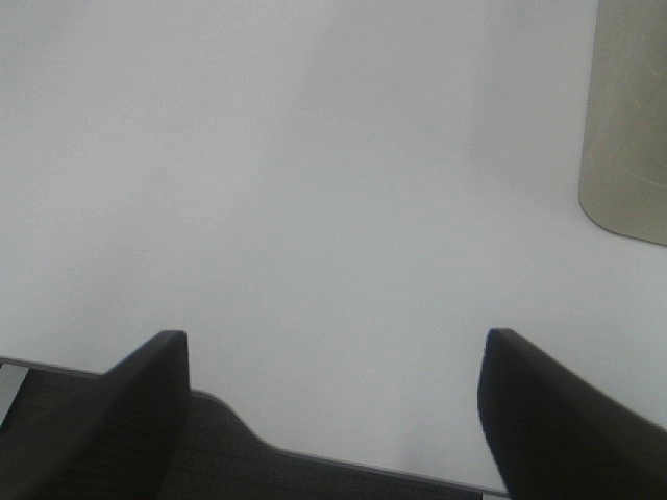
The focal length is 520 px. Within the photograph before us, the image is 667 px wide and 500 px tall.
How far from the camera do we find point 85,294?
1.253 feet

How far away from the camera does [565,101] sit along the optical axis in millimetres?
478

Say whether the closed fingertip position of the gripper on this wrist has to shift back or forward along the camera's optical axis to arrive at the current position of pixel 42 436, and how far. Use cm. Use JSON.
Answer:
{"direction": "back", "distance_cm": 4.4}

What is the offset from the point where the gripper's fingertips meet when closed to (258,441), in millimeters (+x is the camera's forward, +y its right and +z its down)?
(204, -46, 98)

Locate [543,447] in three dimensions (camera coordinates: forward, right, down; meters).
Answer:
(0.091, 0.036, 0.037)

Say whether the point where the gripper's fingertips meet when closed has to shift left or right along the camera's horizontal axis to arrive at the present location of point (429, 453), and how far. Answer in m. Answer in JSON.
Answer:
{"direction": "right", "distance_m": 0.058}

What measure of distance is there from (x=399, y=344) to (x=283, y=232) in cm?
12.5

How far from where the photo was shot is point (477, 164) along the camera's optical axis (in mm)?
442

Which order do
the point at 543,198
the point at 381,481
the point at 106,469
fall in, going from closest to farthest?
the point at 106,469 → the point at 381,481 → the point at 543,198

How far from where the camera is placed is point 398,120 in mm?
472

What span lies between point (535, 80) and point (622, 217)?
0.576 feet

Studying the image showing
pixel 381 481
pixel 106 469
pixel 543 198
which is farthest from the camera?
pixel 543 198

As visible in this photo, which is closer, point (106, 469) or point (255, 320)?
point (106, 469)

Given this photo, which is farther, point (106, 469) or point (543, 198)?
point (543, 198)

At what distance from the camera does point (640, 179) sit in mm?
342

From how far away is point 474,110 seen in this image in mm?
476

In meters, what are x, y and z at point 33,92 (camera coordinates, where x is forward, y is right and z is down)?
(0.502, -0.286, -0.133)

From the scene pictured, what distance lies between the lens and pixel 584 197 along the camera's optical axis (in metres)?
0.410

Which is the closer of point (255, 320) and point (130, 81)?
point (255, 320)

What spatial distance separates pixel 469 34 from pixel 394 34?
7.6 cm

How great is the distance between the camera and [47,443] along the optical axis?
0.242ft

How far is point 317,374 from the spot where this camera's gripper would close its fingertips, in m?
0.235

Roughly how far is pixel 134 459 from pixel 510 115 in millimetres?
451

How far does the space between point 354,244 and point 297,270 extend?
4.9 centimetres

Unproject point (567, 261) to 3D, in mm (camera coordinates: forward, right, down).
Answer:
(388, 173, 22)

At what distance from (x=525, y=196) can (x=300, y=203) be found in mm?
182

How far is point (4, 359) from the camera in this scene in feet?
1.173
